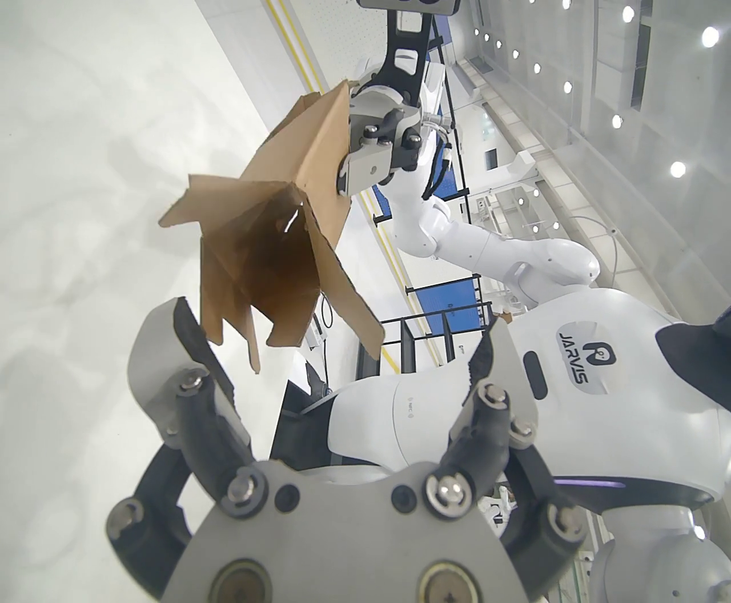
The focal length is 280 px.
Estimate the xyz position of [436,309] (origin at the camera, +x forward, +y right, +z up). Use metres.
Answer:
(3.982, 1.270, -0.042)

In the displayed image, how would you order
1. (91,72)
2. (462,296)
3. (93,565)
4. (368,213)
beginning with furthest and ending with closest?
(462,296) > (368,213) > (91,72) > (93,565)

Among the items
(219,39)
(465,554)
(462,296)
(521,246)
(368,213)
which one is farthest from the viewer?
(462,296)

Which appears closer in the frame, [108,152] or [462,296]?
[108,152]

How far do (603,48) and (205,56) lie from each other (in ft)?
18.811

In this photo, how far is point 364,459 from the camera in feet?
1.868

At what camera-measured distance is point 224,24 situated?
1.509 metres

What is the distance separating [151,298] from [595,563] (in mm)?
614

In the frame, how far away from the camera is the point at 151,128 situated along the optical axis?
13.08 inches

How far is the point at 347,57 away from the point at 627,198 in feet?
14.258

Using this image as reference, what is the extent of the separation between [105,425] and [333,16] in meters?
3.107

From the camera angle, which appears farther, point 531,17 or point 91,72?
point 531,17

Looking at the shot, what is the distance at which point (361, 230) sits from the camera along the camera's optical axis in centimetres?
297.6

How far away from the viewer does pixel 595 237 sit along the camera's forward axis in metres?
4.138

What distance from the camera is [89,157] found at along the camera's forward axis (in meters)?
0.262

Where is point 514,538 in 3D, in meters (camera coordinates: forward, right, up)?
(0.062, 0.040, -0.056)

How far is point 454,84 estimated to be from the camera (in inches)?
211.69

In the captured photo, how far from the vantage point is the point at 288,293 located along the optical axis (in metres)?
0.170

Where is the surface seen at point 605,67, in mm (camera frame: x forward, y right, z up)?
(3408, 3629, 3395)

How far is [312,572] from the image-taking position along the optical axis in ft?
0.151

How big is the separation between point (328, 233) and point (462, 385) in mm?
404

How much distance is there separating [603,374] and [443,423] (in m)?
0.240
